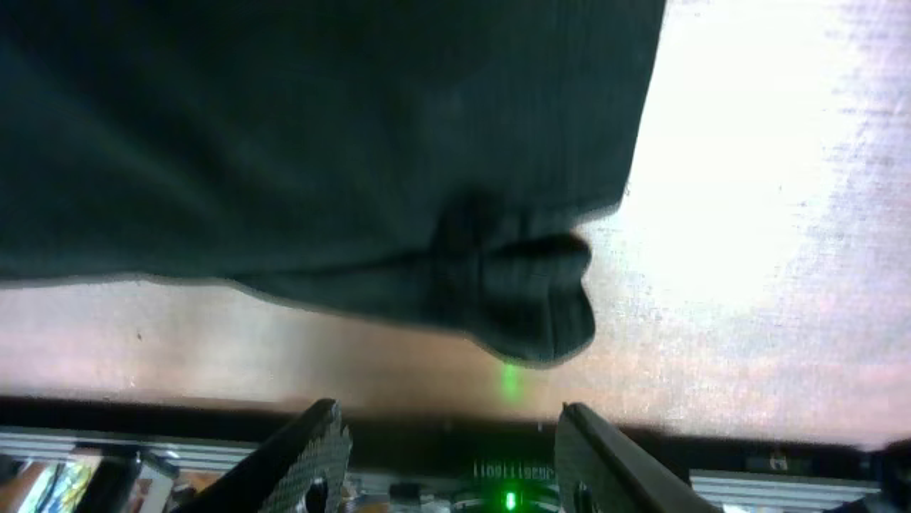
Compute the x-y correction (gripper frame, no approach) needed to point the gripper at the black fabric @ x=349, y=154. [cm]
left 2.7 centimetres; up 4.5 centimetres
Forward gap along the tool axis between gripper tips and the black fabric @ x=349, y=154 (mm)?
49 millimetres
